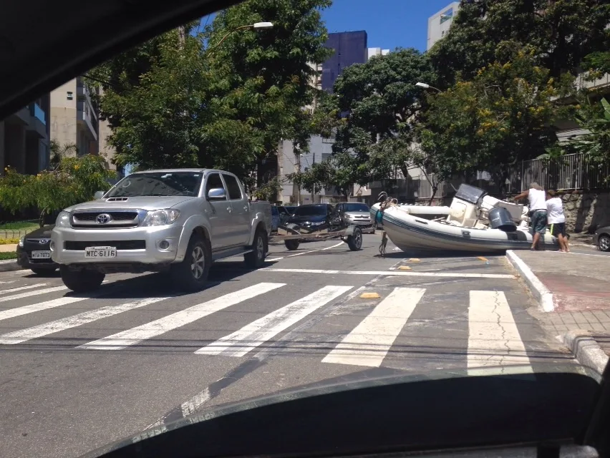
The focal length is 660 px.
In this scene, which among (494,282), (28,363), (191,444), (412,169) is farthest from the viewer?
(412,169)

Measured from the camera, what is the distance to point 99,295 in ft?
34.4

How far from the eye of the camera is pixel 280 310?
9.00 meters

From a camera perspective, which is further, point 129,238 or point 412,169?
point 412,169

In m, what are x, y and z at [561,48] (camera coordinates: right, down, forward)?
(11.74, -8.27, 30.02)

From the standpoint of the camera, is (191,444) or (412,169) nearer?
(191,444)

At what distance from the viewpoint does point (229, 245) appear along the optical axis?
12.3 meters

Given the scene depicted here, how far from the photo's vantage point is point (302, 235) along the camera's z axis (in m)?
17.6

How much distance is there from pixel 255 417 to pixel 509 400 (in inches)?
52.3

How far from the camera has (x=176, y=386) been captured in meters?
5.42

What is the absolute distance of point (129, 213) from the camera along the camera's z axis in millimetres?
9891

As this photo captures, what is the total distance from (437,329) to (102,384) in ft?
13.1

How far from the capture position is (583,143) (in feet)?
71.1

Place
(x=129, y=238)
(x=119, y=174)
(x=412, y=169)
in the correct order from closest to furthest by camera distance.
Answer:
(x=129, y=238) < (x=119, y=174) < (x=412, y=169)

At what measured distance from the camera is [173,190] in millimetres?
11320

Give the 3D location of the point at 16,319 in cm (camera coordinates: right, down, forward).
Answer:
(-368, 116, 838)

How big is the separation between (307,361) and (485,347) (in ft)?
6.29

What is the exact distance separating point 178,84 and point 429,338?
12.3 m

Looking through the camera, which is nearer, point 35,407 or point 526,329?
point 35,407

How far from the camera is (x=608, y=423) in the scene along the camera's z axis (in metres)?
2.33

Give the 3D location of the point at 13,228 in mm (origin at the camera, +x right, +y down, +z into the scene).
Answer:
(-10337, -13, 23250)

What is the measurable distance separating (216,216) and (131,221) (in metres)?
2.00

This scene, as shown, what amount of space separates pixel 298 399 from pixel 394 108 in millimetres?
40521
